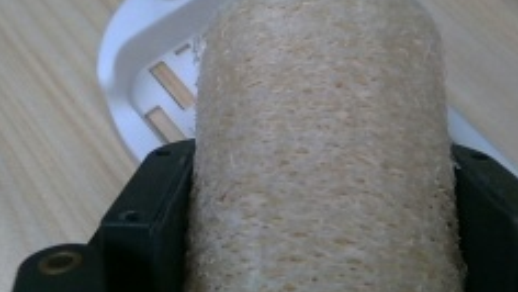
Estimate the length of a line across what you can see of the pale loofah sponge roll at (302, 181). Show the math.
Physical size: about 3.9 cm
Edges: (196, 181), (453, 181)
Apparent size = 453 - 196 = 257 px
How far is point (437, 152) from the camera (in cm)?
7.0
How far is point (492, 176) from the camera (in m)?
0.077
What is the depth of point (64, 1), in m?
0.146
